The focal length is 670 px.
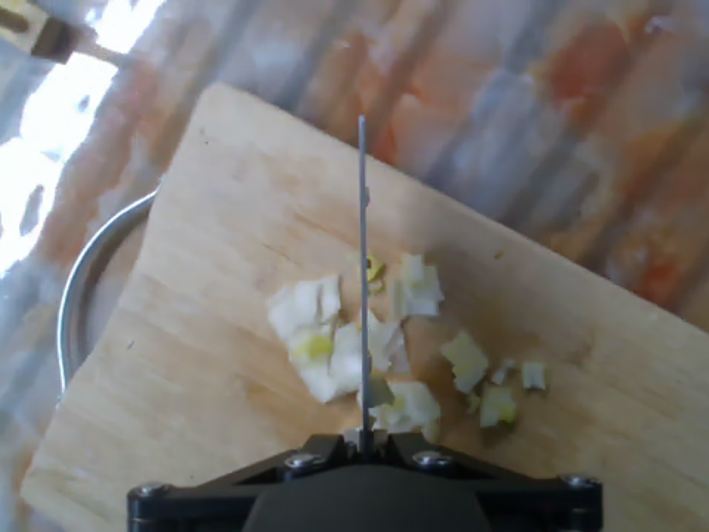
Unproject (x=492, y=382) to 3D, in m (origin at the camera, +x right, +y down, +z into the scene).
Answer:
(0.062, 0.052, 0.296)

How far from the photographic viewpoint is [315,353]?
1.011 ft

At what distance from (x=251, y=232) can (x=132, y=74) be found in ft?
0.330

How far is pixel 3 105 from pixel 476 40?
23.6cm

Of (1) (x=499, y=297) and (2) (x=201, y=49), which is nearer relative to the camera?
(1) (x=499, y=297)

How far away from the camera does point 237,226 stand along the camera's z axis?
309mm

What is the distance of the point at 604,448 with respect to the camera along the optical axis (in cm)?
29.1

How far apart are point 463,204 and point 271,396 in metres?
0.126

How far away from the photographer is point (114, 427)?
33.0 centimetres

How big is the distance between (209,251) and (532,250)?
5.80 inches

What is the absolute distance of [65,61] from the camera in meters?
0.334

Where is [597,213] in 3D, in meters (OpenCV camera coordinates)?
(0.110, -0.024, 0.298)

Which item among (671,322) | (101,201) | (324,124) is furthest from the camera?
(101,201)

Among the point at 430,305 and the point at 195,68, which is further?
the point at 195,68

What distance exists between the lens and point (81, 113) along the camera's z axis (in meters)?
0.335

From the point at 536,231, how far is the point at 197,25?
187 millimetres

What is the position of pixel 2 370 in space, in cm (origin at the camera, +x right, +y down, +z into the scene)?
(-18.2, 5.4, 35.5)

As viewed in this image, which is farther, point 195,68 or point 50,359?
point 50,359

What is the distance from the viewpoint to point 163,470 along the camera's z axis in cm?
32.7

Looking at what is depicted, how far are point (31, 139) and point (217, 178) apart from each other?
106 mm

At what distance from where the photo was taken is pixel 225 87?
306mm

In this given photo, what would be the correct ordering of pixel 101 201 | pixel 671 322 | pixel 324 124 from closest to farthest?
pixel 671 322, pixel 324 124, pixel 101 201

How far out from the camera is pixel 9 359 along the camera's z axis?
13.93 inches
